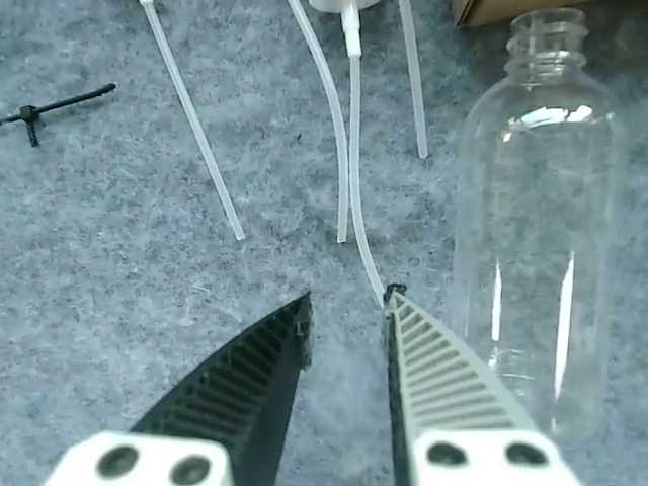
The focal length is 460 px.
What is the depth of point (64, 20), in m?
0.157
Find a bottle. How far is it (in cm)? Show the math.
Pixel: (541, 149)
Edges: (457, 216), (612, 227)
Size in the image = sqrt((612 - 457)^2 + (227 - 216)^2) = 155 px
Physical size ≈ 4.8 cm
Distance from the camera = focal length * physical size / size in the image = 460 * 4.8 / 155 = 14.2 cm
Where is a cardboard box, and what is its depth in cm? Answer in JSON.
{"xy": [487, 14], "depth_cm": 13.0}
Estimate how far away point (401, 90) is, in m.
0.146
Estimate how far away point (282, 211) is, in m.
0.158
